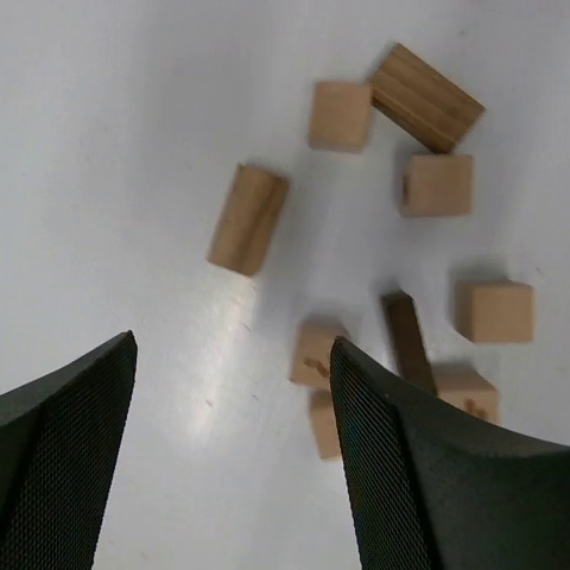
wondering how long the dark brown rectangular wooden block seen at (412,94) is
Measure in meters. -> around 0.057 meters
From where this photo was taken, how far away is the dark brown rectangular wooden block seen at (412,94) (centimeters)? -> around 24.5 centimeters
